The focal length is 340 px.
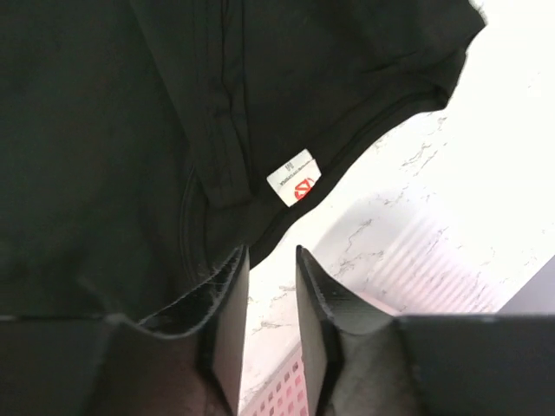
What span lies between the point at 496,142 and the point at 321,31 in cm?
16.2

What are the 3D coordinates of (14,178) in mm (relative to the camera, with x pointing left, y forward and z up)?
(130, 166, 15)

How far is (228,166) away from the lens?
0.640ft

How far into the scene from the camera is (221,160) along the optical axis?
193 mm

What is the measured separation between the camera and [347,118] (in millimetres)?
206

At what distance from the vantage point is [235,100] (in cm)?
18.4

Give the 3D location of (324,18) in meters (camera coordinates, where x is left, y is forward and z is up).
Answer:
(-0.026, 0.178, 0.101)

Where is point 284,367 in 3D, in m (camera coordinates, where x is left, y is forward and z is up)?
(-0.006, 0.270, -0.128)

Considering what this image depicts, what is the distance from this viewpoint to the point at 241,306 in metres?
0.112

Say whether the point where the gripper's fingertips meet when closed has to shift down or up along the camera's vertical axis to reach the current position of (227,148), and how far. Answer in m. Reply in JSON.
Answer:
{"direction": "up", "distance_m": 0.055}

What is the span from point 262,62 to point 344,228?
12.3 centimetres

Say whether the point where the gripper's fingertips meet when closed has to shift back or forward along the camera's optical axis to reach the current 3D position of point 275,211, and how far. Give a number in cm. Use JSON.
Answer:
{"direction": "forward", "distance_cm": 6.7}

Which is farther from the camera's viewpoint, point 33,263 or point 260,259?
point 260,259

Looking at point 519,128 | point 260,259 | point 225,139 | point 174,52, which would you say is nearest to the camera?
point 174,52

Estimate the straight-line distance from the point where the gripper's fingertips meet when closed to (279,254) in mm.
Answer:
84

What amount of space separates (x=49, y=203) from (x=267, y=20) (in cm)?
14.7

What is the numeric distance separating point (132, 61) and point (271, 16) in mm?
73

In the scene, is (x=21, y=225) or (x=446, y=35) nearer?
(x=21, y=225)

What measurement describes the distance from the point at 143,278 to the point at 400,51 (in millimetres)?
205

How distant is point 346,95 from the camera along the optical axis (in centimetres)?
20.0

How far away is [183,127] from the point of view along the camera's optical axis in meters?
0.180

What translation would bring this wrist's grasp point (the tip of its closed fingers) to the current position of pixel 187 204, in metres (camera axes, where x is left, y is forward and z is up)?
(0.049, 0.048, 0.023)

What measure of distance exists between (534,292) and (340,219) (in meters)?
0.251

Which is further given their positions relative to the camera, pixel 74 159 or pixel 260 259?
pixel 260 259

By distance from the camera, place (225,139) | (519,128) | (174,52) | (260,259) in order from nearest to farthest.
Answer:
1. (174,52)
2. (225,139)
3. (260,259)
4. (519,128)

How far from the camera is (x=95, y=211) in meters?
0.182

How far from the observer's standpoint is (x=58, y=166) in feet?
0.555
